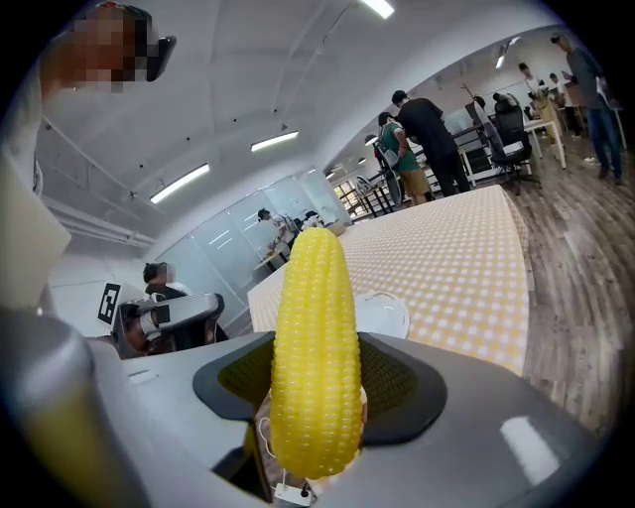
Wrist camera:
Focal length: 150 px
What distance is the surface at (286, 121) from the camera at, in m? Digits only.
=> 3.018
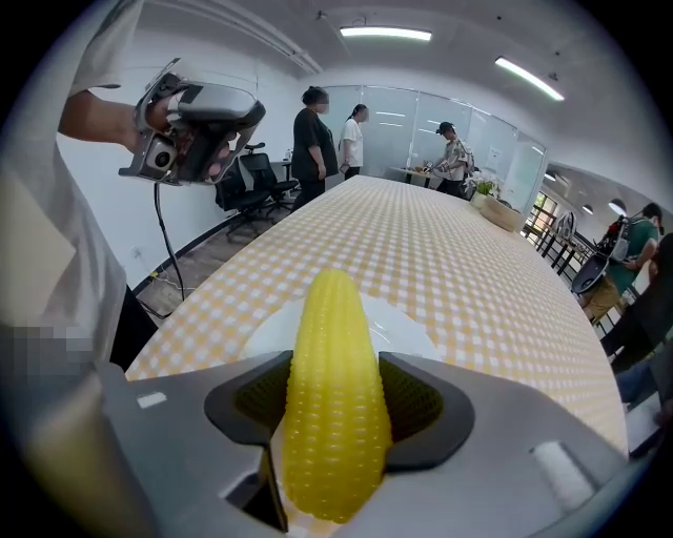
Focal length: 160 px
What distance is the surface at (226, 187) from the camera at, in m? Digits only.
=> 1.515
